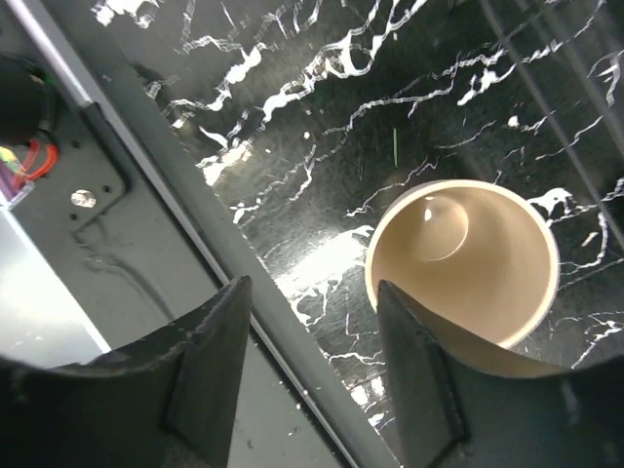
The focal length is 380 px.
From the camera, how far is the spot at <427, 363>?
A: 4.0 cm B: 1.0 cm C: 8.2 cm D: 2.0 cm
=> C
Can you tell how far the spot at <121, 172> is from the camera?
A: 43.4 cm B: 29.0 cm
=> B
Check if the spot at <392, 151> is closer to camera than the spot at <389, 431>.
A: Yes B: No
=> A
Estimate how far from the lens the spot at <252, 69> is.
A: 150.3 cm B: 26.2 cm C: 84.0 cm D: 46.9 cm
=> B
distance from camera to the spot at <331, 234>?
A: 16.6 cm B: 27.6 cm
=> B
